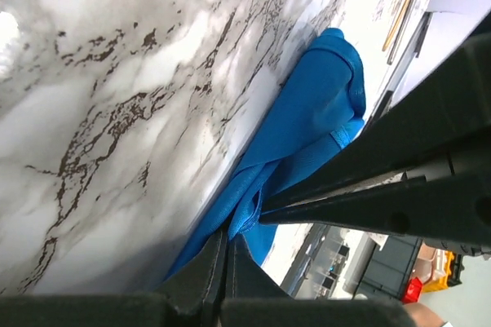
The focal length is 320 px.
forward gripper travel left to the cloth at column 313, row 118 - 4.9 centimeters
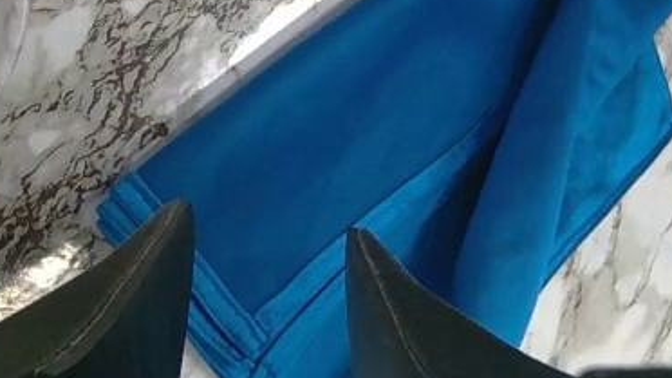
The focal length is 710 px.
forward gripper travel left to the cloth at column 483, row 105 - 8.8 centimeters
